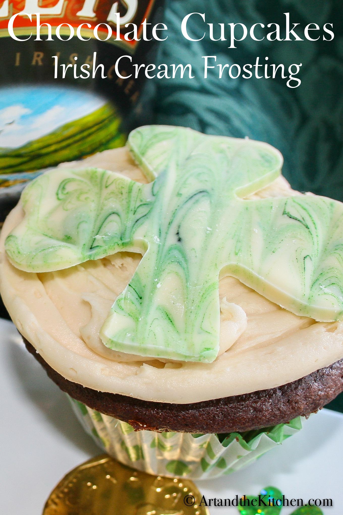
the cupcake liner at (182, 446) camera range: 208 millimeters
